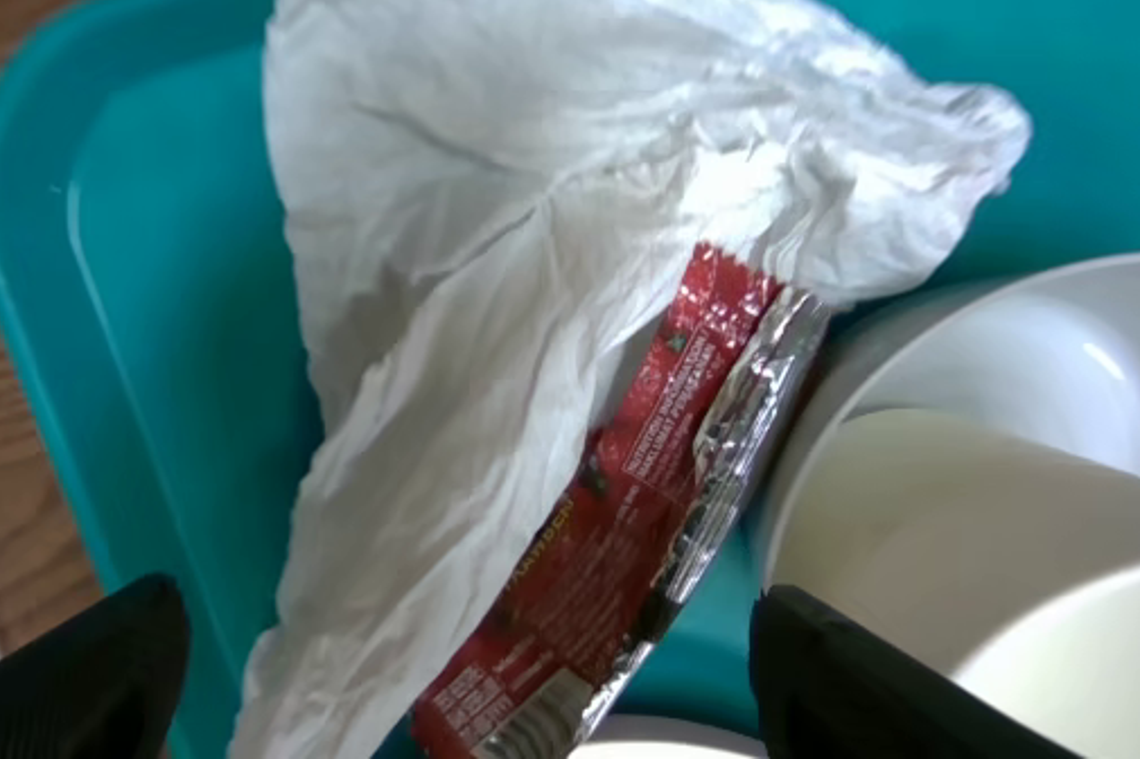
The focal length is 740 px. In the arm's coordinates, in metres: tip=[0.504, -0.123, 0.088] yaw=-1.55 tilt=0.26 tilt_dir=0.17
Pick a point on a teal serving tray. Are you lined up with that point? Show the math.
Teal serving tray: at (120, 202)
Where the gripper would land: (477, 490)
Gap right in the picture: about -0.084 m
Gap up in the picture: about 0.053 m
Picture right, in the arm's axes = (cos(yaw), sin(yaw)) = (cos(-1.55), sin(-1.55)) = (0.021, -1.000)
Picture up, in the arm's axes = (-sin(yaw), cos(yaw)) = (1.000, 0.021)
Move = gap right * picture right + gap up * picture up = -0.084 * (0.021, -1.000) + 0.053 * (1.000, 0.021) = (0.051, 0.085) m
Target = tip + move = (0.504, -0.123) + (0.051, 0.085) = (0.555, -0.038) m
Distance to move = sqrt(0.051^2 + 0.085^2) = 0.099 m
Lined up (within 0.02 m)? 0.099 >= 0.02, so no
